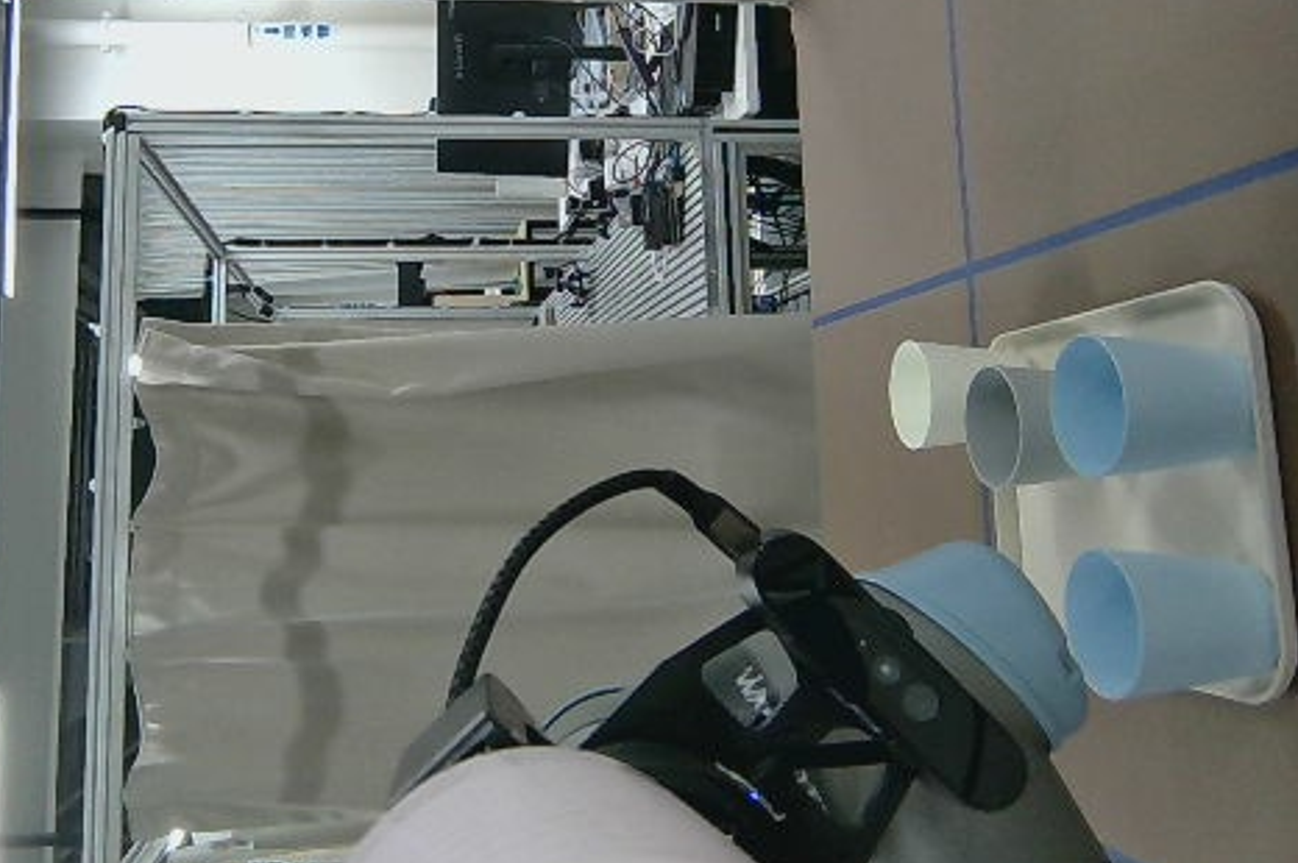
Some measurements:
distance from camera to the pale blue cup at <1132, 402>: 642 millimetres.
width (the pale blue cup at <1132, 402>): 65 millimetres.
